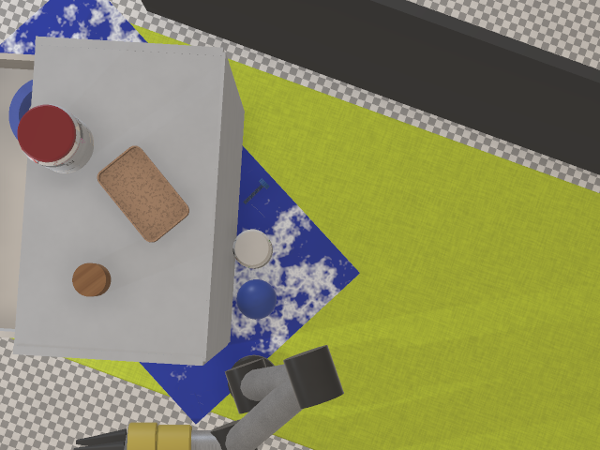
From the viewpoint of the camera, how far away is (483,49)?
2.03 metres

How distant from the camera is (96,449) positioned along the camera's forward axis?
76.46 inches

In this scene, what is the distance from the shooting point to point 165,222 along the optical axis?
5.041ft

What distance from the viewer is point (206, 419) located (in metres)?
2.77

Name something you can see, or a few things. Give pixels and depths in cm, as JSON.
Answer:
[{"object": "cylinder", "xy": [91, 279], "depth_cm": 149.6}, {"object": "ball", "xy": [256, 299], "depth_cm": 199.9}]

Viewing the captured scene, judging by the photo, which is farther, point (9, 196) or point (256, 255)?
point (256, 255)

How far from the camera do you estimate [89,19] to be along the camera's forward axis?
2.09 metres

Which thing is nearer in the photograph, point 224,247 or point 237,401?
point 224,247

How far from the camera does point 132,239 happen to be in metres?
1.54

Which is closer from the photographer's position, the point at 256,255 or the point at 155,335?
the point at 155,335

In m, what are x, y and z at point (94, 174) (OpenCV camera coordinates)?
(-0.259, -0.063, 1.542)

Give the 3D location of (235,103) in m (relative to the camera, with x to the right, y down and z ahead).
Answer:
(-0.095, -0.180, 1.824)

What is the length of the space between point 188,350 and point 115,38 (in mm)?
750

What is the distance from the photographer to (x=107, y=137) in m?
1.54

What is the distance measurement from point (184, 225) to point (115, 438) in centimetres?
57.3

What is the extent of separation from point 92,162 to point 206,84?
0.17m

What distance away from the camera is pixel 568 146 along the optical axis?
2.60 metres

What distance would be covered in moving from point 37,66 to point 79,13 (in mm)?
565
